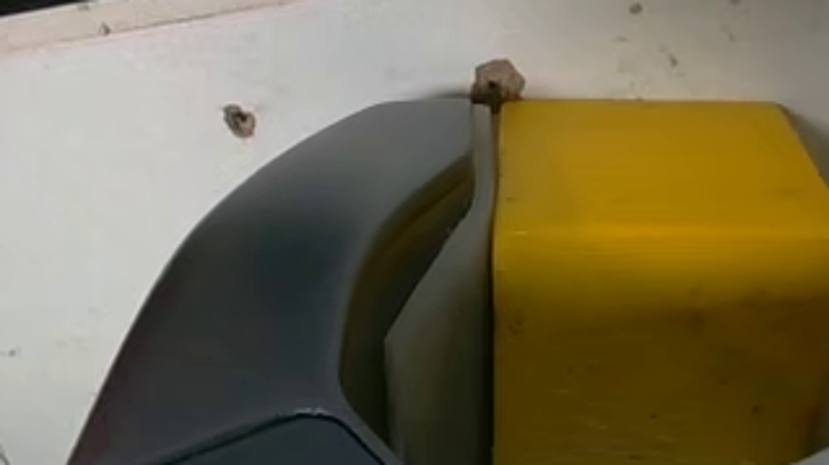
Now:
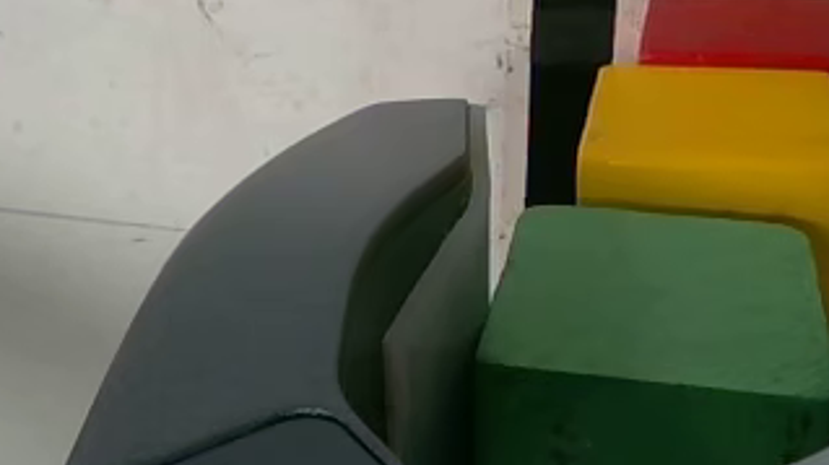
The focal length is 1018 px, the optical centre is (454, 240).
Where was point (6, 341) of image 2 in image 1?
out of view
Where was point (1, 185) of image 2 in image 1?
out of view
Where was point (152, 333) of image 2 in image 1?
on the gripper
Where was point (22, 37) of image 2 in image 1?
out of view
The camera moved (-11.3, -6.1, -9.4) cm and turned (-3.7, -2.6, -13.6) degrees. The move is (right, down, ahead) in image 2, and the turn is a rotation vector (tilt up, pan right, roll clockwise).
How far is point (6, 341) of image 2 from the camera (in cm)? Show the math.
Match in image 1: out of view, so can't triangulate
Estimated depth ≈ 30.2 cm
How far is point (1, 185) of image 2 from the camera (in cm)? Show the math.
Match in image 1: out of view, so can't triangulate
Estimated depth ≈ 27.4 cm
